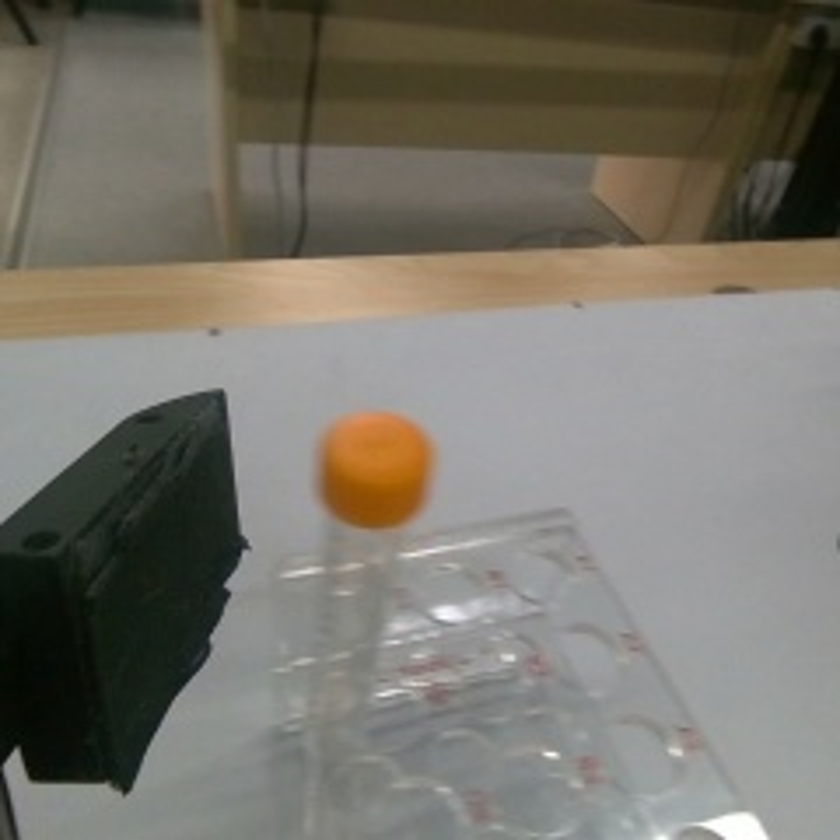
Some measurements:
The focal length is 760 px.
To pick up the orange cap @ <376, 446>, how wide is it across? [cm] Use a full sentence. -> The orange cap @ <376, 446> has a width of 1.9 centimetres.
